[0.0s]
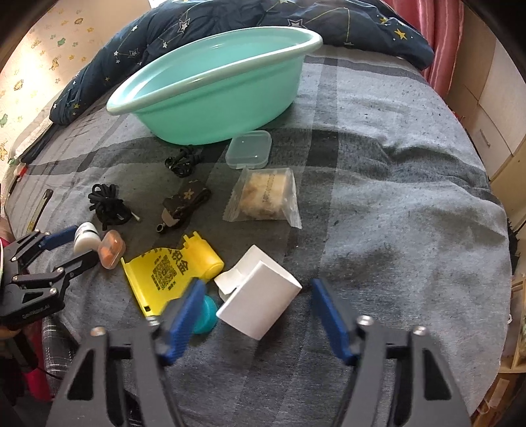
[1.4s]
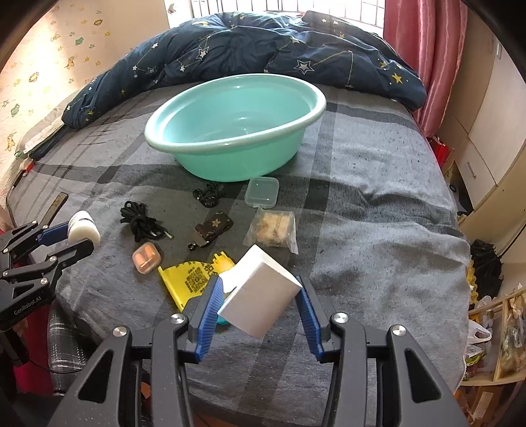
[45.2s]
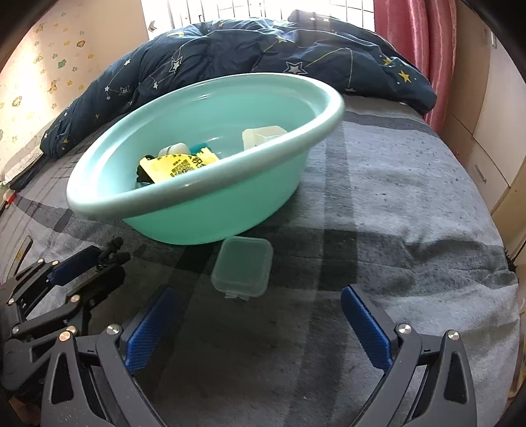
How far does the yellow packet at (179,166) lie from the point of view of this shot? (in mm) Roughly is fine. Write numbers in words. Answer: one hundred ninety-seven millimetres
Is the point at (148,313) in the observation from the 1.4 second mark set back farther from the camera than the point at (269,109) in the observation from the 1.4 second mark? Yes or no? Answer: no
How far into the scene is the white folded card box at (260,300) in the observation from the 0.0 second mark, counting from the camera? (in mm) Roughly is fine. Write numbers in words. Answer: one hundred millimetres
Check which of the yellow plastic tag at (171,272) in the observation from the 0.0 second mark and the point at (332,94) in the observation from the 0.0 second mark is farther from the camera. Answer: the point at (332,94) in the observation from the 0.0 second mark
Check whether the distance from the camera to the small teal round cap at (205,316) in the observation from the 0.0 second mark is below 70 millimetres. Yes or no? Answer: no
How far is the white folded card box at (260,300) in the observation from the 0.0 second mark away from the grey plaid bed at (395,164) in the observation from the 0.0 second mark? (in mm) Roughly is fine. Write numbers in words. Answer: one hundred seventy-seven millimetres
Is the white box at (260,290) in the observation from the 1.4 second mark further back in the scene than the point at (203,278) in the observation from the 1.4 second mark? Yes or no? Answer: no
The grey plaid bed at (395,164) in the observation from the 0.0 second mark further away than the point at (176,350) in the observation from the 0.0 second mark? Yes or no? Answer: yes
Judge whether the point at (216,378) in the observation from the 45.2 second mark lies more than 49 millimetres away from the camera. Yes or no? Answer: yes
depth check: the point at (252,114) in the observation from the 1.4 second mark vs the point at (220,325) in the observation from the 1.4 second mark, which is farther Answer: the point at (252,114) in the observation from the 1.4 second mark
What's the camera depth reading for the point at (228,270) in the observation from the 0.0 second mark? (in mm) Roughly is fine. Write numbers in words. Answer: one hundred forty-four millimetres
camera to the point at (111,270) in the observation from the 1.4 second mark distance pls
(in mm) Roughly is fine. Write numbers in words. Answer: two hundred nineteen millimetres
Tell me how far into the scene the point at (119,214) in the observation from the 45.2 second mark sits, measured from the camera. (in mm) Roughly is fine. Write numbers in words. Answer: seventy-seven millimetres
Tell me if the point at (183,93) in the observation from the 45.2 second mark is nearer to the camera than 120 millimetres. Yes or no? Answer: no
